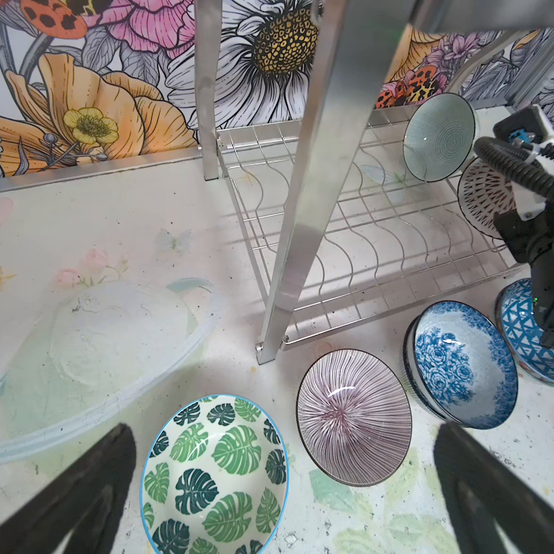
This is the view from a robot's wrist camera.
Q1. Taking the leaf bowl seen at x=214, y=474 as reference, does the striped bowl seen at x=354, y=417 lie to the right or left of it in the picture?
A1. Right

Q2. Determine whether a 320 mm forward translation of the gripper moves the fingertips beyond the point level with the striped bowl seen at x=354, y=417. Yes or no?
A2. Yes

